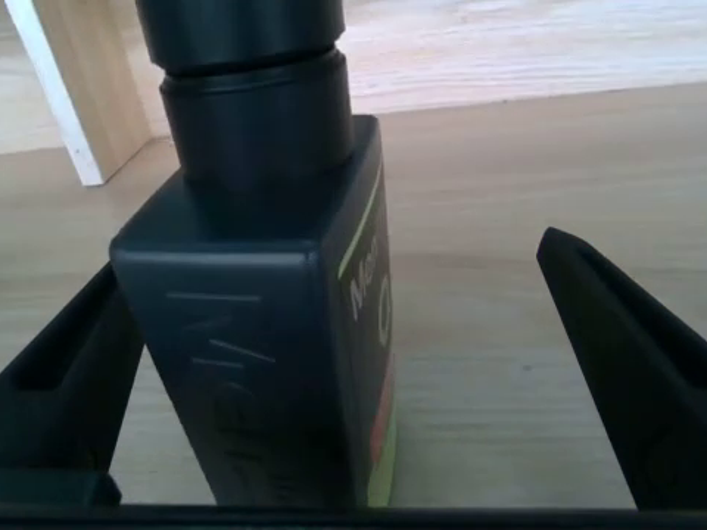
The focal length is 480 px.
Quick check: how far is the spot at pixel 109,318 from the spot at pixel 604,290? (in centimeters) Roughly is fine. 10 centimeters
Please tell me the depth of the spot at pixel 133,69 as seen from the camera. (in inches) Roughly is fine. 15 inches
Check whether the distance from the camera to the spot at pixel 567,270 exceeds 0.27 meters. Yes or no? no
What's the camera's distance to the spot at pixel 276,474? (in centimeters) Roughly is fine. 9 centimeters
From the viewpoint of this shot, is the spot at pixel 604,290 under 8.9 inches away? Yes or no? yes
